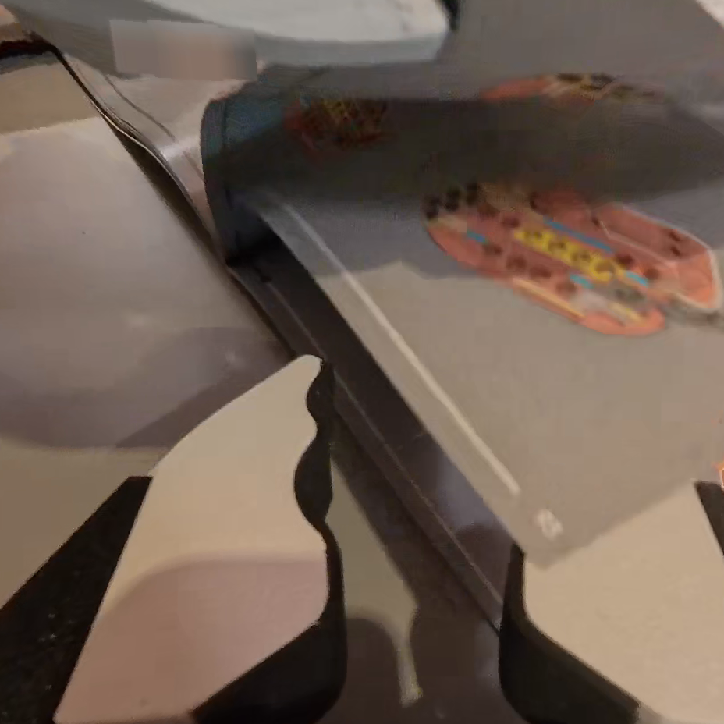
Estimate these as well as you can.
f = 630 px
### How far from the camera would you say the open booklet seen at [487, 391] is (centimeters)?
Roughly 9.6 cm

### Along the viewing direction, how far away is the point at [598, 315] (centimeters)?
Roughly 9.8 cm

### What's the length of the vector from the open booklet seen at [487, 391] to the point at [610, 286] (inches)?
Roughly 1.1 in

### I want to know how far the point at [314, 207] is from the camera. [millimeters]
Roughly 134 mm

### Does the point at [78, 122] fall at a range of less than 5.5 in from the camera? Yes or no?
No

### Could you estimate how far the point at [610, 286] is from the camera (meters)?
Roughly 0.100 m

